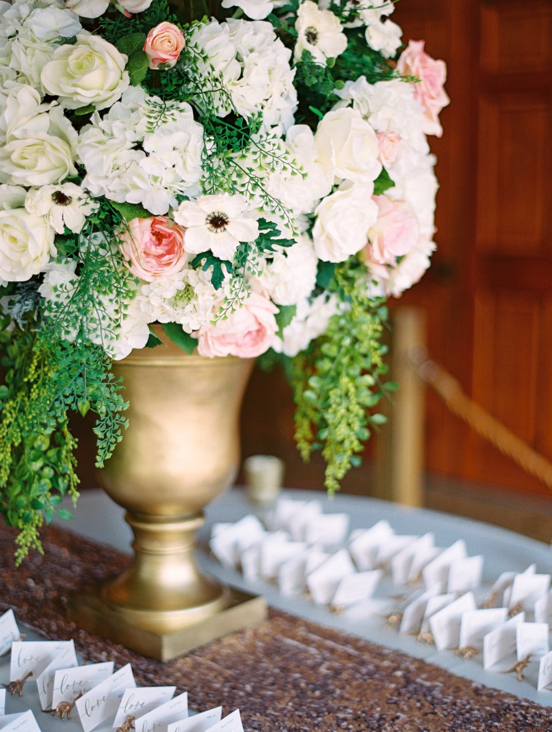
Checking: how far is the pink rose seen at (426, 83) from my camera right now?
About 1.42 metres.
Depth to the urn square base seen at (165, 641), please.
About 1.39 metres.
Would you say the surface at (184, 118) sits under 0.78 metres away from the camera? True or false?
false
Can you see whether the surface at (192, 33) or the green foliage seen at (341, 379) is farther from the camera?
The green foliage seen at (341, 379) sits farther back.
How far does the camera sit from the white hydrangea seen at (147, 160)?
Around 1.23 metres.
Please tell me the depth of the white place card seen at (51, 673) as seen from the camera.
It's roughly 1.30 metres from the lens.
